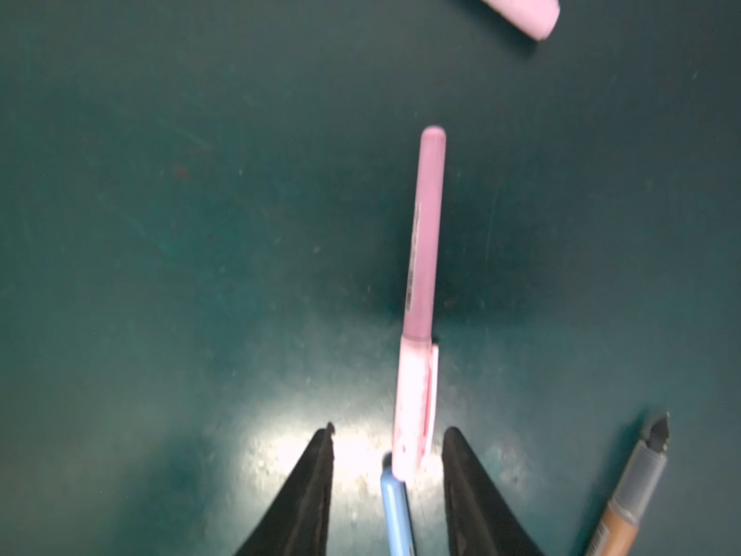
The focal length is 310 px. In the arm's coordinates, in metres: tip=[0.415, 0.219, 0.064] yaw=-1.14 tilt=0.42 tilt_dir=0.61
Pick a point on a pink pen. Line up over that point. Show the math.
Pink pen: at (424, 240)
Where the gripper would land: (393, 379)
Gap right in the image ≈ 0.013 m
Gap up in the image ≈ 0.060 m
Image right, in the arm's axes = (cos(yaw), sin(yaw)) = (cos(-1.14), sin(-1.14)) = (0.418, -0.909)
Image up, in the arm's axes = (-sin(yaw), cos(yaw)) = (0.909, 0.418)
Move = gap right × image right + gap up × image up = 0.013 × (0.418, -0.909) + 0.060 × (0.909, 0.418) = (0.060, 0.013) m
Target = tip + move = (0.415, 0.219) + (0.060, 0.013) = (0.475, 0.232) m
Length of the move = √(0.060² + 0.013²) = 0.061 m
Lined up already (within 0.02 m)? 0.061 ≥ 0.02, so no
